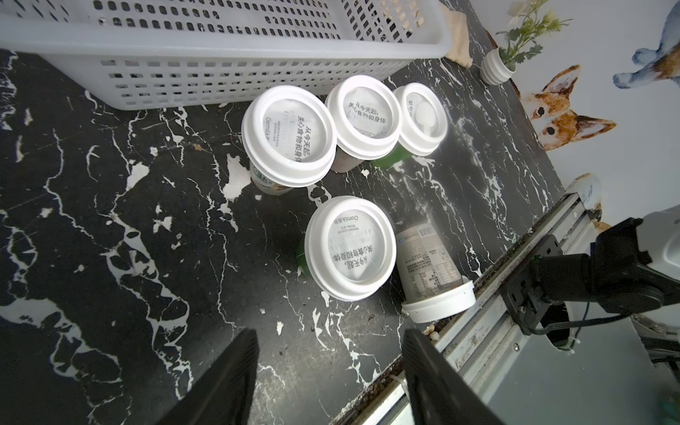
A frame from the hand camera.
A straight line from the lone cup at 351,247 to pixel 574,98 would be 25.4 inches long.
A straight line from pixel 411,133 to pixel 580,28 would be 21.9 inches long.
A straight line from pixel 346,298 to pixel 410,68 would be 14.3 inches long.
A straight line from pixel 300,129 to pixel 454,128 would be 12.6 inches long.
